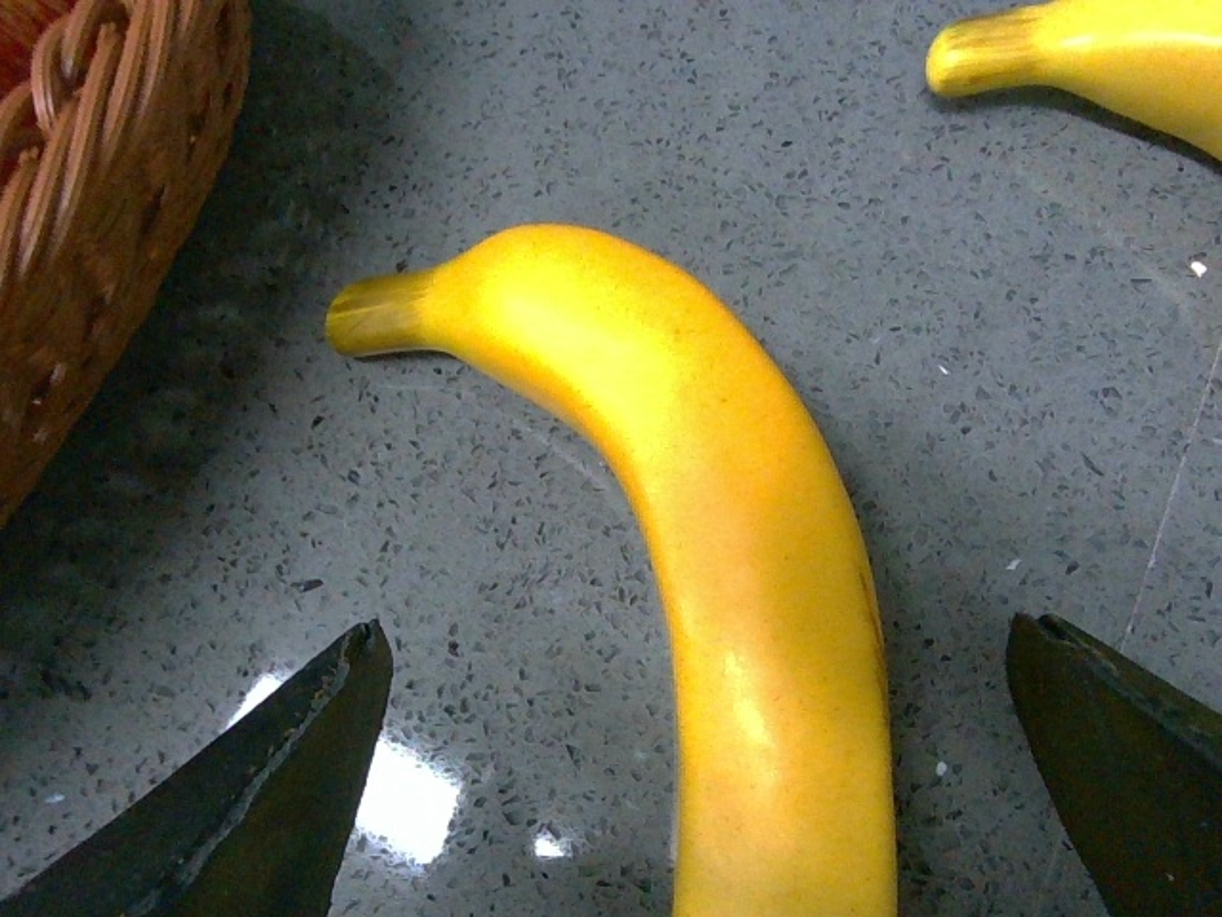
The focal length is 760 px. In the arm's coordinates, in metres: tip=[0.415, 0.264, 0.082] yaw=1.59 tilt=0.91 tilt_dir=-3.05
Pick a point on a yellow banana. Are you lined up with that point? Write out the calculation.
Yellow banana: pixel (736, 554)
Where the gripper would land if lowered vertically: (673, 658)
Gap right in the image ≈ 0.010 m
Gap up in the image ≈ 0.015 m
Image right, in the arm's axes = (cos(yaw), sin(yaw)) = (cos(1.59), sin(1.59)) = (-0.019, 1.000)
Image up, in the arm's axes = (-sin(yaw), cos(yaw)) = (-1.000, -0.019)
Move = gap right × image right + gap up × image up = 0.010 × (-0.019, 1.000) + 0.015 × (-1.000, -0.019) = (-0.015, 0.010) m
Target = tip + move = (0.415, 0.264) + (-0.015, 0.010) = (0.400, 0.274) m
Distance to move = √((-0.015)² + 0.010²) = 0.018 m
Lined up (within 0.02 m)? 0.018 < 0.02, so yes
